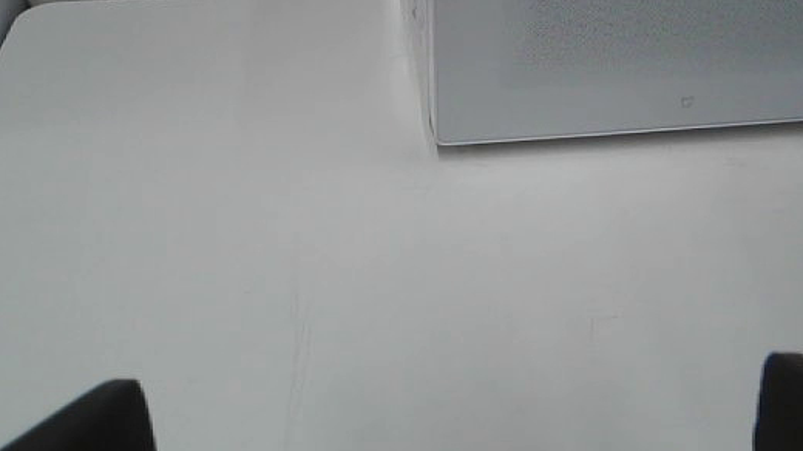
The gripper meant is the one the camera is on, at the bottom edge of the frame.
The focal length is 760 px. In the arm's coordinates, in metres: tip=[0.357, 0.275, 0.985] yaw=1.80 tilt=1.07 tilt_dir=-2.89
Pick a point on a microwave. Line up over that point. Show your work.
Microwave: at (572, 17)
Spot straight below the gripper: below the picture
Offset right in the picture ≈ 0.065 m
Offset up in the picture ≈ 0.334 m
Picture right, in the arm's axes = (cos(yaw), sin(yaw)) = (cos(1.80), sin(1.80)) = (-0.227, 0.974)
Picture up, in the arm's axes = (-sin(yaw), cos(yaw)) = (-0.974, -0.227)
Move = offset right * picture right + offset up * picture up = 0.065 * (-0.227, 0.974) + 0.334 * (-0.974, -0.227) = (-0.340, -0.013) m
Target = tip + move = (0.357, 0.275) + (-0.340, -0.013) = (0.017, 0.262) m
Length of the move = sqrt((-0.340)^2 + (-0.013)^2) = 0.340 m
Lined up to begin with (within 0.02 m)? 0.340 >= 0.02, so no
